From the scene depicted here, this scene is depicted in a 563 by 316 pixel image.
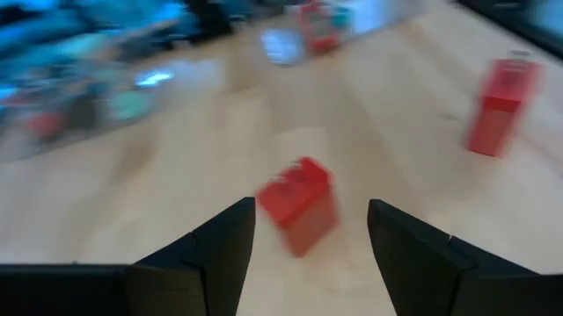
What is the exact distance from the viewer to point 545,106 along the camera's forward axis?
239 millimetres

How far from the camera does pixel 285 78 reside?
36.3 cm

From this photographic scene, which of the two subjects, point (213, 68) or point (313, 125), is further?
point (213, 68)

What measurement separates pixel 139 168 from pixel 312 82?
223mm

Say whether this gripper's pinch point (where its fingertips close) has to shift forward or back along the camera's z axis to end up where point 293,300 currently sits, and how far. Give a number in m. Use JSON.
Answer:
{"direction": "forward", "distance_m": 0.076}

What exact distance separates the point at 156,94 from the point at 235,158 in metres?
0.212

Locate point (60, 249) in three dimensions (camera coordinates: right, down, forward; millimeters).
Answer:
(-209, 83, 263)

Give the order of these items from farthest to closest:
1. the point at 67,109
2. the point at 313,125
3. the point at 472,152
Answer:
the point at 67,109
the point at 313,125
the point at 472,152

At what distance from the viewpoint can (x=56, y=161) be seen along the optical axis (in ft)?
1.194

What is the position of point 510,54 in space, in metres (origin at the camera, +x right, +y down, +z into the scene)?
(0.235, -0.110, 0.292)

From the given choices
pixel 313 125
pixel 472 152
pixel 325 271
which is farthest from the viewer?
pixel 313 125

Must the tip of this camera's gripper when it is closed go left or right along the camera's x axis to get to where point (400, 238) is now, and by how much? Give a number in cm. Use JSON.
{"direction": "right", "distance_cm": 2.3}

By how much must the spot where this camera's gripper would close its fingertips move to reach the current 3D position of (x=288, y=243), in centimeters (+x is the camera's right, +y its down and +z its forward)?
(-0.7, 3.5, 7.6)

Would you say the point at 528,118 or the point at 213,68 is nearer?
the point at 528,118

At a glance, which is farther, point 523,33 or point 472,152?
point 523,33

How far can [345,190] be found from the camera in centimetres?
23.2

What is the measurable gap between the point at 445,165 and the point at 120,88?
381 millimetres

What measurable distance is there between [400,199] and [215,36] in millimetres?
433

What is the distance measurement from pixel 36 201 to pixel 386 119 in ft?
1.284

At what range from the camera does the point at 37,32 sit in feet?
1.277

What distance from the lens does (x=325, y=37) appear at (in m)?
0.371

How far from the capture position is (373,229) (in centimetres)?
9.9

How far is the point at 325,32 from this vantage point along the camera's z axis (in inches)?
14.66

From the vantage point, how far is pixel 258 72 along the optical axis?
389 mm

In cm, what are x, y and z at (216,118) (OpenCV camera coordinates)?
(-8.1, -5.2, 34.3)

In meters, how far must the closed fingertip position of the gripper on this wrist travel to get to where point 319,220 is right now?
0.084

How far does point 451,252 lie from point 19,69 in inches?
19.42
